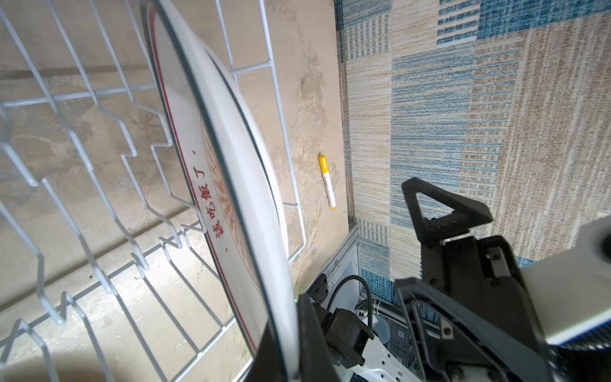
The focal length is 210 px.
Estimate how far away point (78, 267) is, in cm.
20.0
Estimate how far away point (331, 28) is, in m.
0.453
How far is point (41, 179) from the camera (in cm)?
17.6
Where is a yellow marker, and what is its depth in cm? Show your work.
Pixel: (321, 158)
Edge pixels: (321, 154), (333, 209)
Span in pixels = √((333 - 321)² + (209 - 154)²) = 56 px
Physical span ≈ 13.9 cm
Distance = focal length · physical span / span in pixels = 210 · 13.9 / 56 = 52.1 cm
